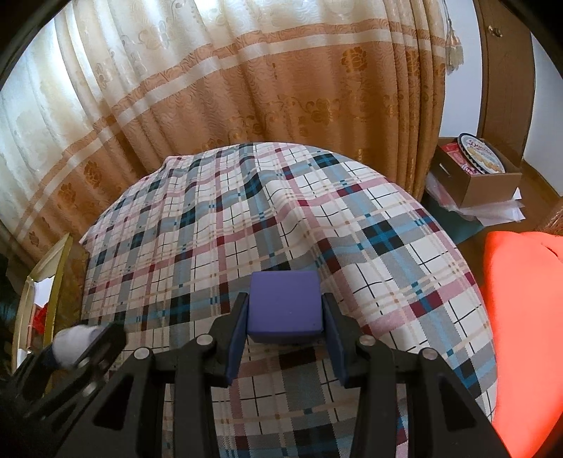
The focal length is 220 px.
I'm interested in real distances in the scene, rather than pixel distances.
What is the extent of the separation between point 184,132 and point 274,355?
0.48 metres

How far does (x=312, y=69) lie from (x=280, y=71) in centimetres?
8.3

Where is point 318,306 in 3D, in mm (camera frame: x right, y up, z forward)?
(18, -32, 106)

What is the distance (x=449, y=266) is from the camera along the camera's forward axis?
10.6 centimetres

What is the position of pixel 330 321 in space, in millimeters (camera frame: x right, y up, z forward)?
(21, -35, 92)

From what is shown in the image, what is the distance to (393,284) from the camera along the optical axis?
0.11 metres

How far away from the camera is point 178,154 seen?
17.35 inches

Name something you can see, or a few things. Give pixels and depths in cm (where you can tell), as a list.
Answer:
- purple cube [285,304]: 10.7 cm
- cardboard box [493,187]

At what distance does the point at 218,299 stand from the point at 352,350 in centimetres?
10.4

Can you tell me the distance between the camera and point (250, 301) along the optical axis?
0.356 feet

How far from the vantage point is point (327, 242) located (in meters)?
0.14

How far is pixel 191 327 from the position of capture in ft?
0.45

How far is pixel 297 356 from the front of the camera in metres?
0.11

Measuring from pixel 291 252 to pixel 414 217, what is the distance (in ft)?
0.31

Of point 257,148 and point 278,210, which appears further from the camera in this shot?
point 257,148

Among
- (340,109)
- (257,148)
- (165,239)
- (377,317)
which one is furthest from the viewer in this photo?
(340,109)

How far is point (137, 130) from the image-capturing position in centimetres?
37.8

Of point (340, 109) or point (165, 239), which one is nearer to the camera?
point (165, 239)
